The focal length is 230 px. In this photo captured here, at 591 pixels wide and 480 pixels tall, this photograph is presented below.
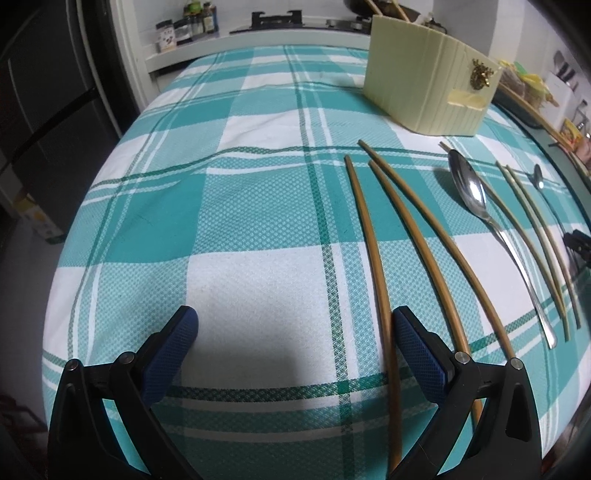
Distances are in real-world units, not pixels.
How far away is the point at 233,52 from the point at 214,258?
2.004 ft

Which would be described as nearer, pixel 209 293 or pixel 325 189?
pixel 209 293

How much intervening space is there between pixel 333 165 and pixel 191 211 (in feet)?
0.365

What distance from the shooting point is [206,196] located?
151mm

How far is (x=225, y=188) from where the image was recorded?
156 millimetres

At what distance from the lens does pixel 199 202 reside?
14.8cm

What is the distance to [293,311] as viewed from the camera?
0.111 m

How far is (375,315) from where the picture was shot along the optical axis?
109mm

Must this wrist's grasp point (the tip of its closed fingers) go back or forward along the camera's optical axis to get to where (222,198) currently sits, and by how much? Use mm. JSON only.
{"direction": "forward", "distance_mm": 19}

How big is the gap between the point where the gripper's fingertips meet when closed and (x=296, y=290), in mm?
18

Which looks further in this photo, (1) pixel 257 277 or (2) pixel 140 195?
(2) pixel 140 195

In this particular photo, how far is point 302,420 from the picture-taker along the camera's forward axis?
8.2cm

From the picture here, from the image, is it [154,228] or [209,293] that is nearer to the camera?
[209,293]

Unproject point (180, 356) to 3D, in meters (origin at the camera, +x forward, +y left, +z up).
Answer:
(0.084, 0.051, -0.050)

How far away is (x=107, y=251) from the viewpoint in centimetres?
12.6

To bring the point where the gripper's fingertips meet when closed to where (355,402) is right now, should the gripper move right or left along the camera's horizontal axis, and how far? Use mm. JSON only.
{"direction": "right", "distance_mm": 29}

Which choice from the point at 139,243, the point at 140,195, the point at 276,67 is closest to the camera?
the point at 139,243

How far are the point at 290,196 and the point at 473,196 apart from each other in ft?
0.491

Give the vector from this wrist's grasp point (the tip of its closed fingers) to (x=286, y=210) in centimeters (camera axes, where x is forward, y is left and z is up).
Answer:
(1.3, 0.4, 5.6)

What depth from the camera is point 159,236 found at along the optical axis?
0.134 m

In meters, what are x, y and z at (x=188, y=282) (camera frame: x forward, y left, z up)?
(0.118, 0.059, -0.021)

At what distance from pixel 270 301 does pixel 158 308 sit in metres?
0.065

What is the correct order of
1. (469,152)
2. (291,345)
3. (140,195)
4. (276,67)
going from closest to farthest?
(291,345) < (140,195) < (469,152) < (276,67)

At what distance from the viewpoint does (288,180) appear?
158 millimetres

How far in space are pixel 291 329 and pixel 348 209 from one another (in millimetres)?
83

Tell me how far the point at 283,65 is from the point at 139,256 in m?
0.420

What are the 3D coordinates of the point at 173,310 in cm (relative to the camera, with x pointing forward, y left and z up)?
(10.9, 6.6, -3.6)
